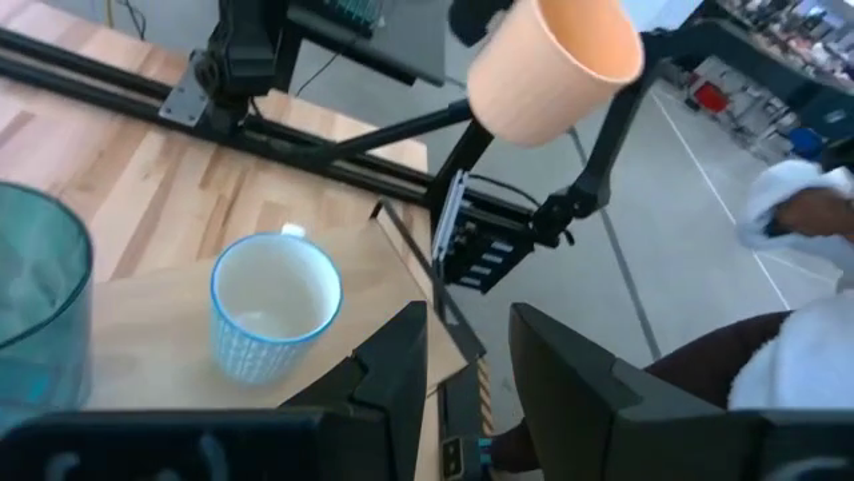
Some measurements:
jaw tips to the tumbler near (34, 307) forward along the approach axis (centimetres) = 10.8
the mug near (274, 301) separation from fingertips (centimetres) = 28.1
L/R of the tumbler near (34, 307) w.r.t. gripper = left
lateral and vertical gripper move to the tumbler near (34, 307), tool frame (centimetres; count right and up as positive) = (-22.5, -5.5)
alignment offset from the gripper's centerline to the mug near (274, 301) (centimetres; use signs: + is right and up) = (-13.9, -10.8)
